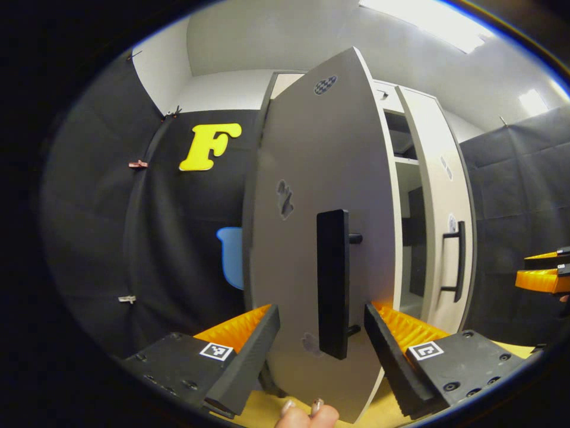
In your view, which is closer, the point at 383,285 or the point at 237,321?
the point at 237,321

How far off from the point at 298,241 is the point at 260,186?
160mm

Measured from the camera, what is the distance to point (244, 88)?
39.65 inches

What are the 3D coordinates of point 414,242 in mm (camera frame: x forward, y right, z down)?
(549, 452, 115)

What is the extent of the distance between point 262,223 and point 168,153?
0.794 m

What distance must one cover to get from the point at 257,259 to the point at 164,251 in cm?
64.9

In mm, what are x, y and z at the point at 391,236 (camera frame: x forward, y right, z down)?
(131, 83, 20)

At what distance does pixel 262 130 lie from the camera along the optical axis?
15.03 inches

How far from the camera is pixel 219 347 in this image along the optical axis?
6.8 cm

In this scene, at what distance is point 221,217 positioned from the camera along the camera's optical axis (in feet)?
2.702

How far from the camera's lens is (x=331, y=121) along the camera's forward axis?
208 millimetres

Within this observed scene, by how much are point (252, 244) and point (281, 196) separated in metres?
0.129

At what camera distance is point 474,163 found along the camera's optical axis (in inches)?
24.76

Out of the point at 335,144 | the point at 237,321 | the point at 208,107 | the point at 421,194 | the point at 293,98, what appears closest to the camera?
the point at 237,321

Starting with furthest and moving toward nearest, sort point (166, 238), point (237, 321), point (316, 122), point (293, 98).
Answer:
1. point (166, 238)
2. point (293, 98)
3. point (316, 122)
4. point (237, 321)

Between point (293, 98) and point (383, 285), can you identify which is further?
point (293, 98)

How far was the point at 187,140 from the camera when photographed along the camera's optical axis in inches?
32.04

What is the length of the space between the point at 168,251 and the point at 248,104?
100.6 cm

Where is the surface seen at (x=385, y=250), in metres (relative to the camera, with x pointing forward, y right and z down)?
(0.135, 0.079, 0.034)

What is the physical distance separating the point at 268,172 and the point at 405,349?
0.331m

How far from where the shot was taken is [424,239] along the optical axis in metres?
0.492

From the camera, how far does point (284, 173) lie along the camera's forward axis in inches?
11.23

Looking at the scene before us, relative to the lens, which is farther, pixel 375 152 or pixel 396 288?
pixel 375 152
